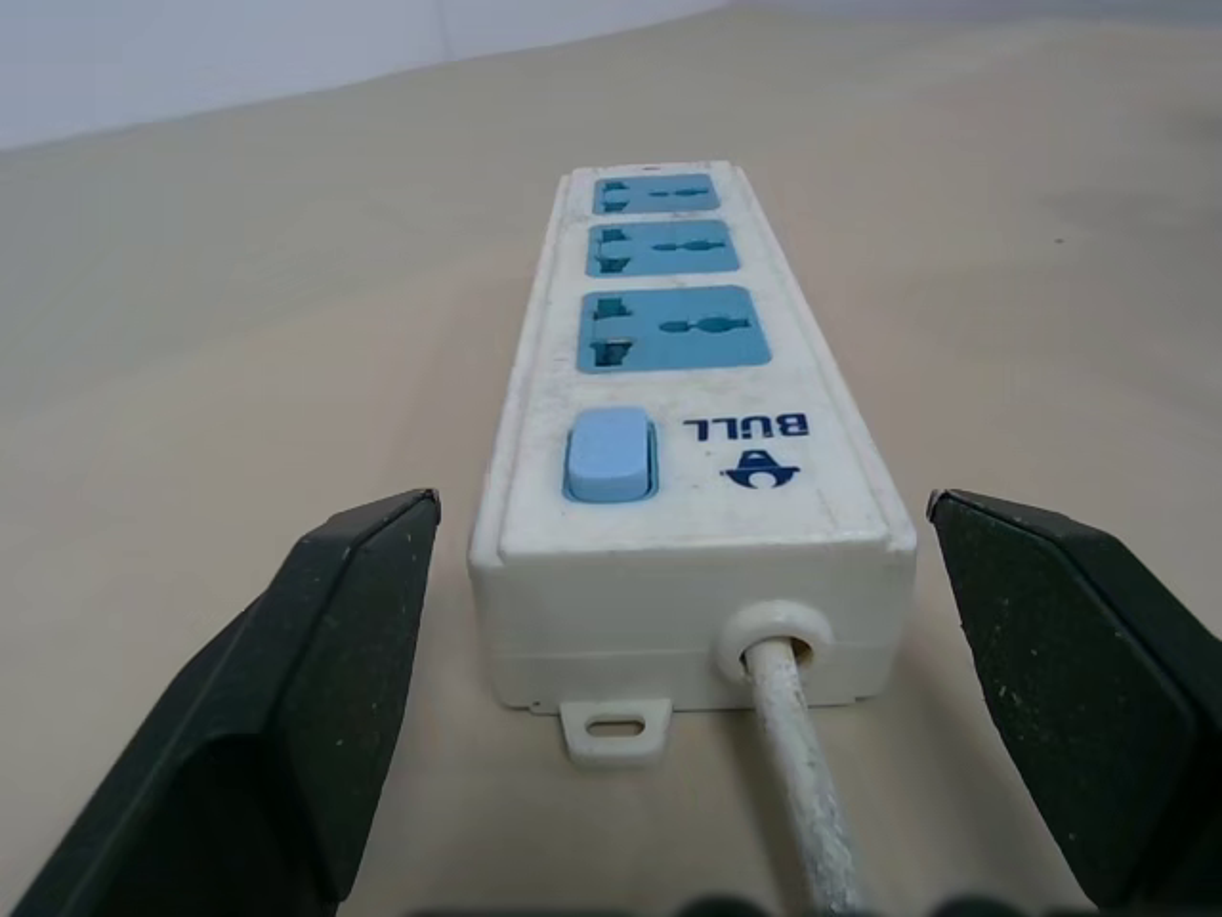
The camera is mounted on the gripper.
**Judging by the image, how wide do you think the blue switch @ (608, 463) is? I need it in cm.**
1.1 centimetres

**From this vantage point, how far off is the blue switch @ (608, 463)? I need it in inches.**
3.8 inches

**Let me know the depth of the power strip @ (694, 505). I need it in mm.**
102 millimetres

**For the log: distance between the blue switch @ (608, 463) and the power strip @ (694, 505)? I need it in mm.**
14 millimetres

